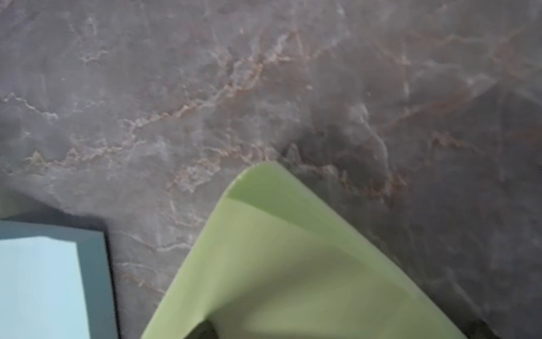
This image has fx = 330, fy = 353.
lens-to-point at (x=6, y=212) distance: 191 millimeters.
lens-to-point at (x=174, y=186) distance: 136 millimeters.
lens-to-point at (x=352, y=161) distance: 99 millimeters.
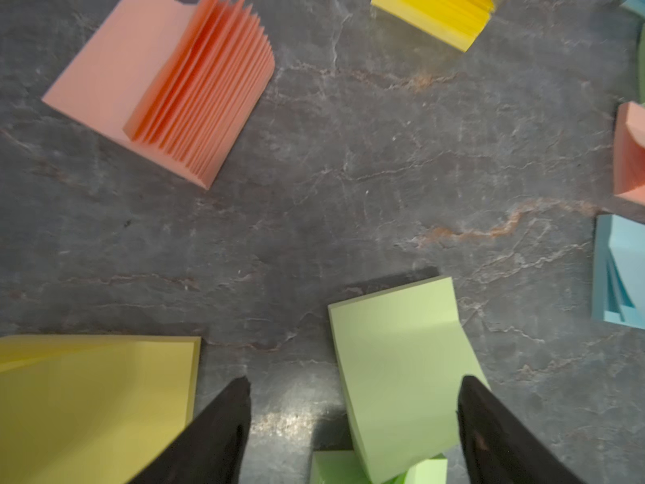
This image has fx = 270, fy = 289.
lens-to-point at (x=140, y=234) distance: 144 millimeters.
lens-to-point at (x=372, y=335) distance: 145 millimeters.
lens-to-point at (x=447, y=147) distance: 178 millimeters.
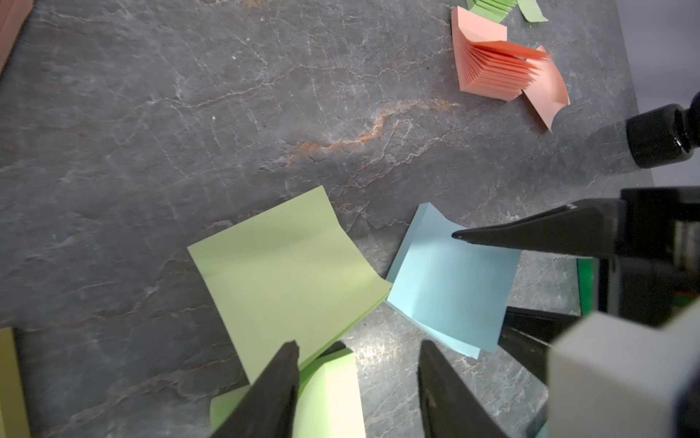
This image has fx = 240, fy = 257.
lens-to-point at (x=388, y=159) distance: 188 millimeters.
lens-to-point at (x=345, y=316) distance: 125 millimeters.
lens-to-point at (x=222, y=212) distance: 135 millimeters.
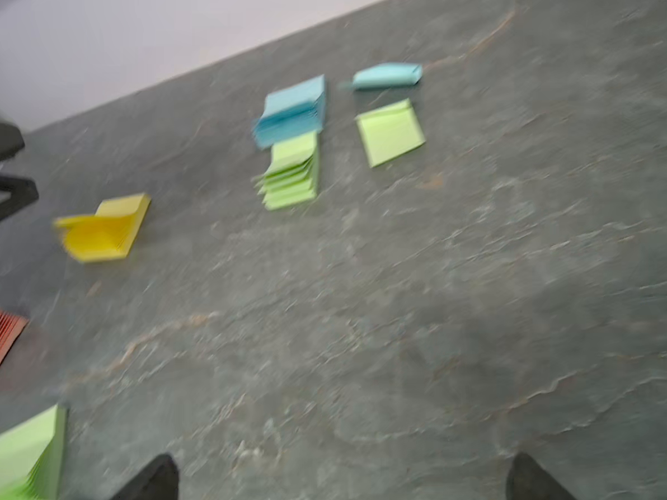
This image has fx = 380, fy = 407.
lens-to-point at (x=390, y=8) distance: 477 millimeters.
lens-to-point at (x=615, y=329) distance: 219 millimeters.
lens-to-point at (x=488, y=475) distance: 206 millimeters.
